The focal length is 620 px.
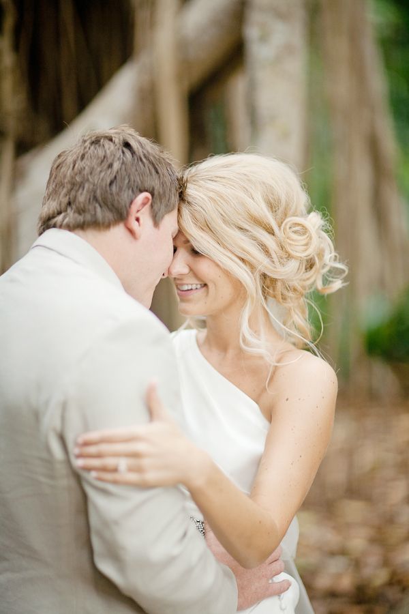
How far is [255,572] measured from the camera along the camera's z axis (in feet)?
5.73

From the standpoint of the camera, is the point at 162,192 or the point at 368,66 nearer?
the point at 162,192

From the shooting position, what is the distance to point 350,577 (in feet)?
11.3

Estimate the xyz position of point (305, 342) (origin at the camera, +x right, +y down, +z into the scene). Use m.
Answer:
(0.39, 0.14, 2.40)

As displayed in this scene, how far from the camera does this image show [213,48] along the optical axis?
3938 mm

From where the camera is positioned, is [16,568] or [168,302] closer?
[16,568]

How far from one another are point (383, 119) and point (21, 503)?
5.35 meters

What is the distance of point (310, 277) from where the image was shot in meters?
2.25

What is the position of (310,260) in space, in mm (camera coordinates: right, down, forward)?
(384, -167, 2252)

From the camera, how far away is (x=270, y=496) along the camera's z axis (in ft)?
5.49

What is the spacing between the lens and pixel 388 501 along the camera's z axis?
14.4 ft

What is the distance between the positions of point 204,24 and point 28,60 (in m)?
1.12

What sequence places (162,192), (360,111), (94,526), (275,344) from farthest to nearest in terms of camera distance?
(360,111) > (275,344) > (162,192) > (94,526)

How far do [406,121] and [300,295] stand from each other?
8.11 metres

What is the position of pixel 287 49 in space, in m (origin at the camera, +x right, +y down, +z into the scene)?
(0.50, -1.55, 3.74)

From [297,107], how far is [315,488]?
2683 millimetres

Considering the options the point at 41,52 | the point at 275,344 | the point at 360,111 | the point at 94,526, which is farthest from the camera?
the point at 360,111

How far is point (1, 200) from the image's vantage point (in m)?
3.21

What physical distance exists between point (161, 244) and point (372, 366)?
16.4 ft

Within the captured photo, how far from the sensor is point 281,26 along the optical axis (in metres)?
3.73

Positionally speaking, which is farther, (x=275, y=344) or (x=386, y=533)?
(x=386, y=533)

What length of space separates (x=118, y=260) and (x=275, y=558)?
0.97 m

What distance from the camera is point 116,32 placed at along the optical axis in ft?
13.4
